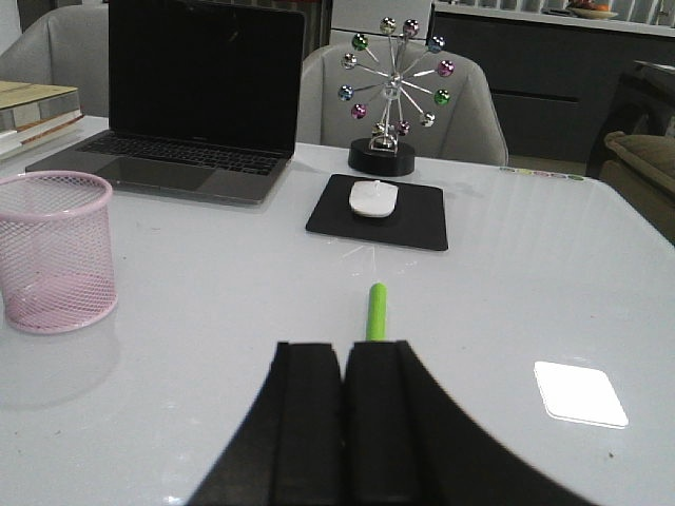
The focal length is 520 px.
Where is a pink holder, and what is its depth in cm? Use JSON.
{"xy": [57, 279], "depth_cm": 37.8}
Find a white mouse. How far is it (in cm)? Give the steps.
Pixel: (371, 197)
Edge pixels: (350, 195), (395, 202)
Apparent size = √((395 - 350)² + (202 - 195)²) = 46 px
Actual size ≈ 5.6 cm
Depth = focal length × actual size / apparent size = 520 × 5.6 / 46 = 63.3 cm
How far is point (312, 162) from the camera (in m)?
0.812
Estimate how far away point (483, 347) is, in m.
0.428
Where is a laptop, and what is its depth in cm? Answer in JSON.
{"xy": [205, 73], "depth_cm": 79.5}
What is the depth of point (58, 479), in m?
0.285
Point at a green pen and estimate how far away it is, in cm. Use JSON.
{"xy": [378, 290], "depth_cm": 46.3}
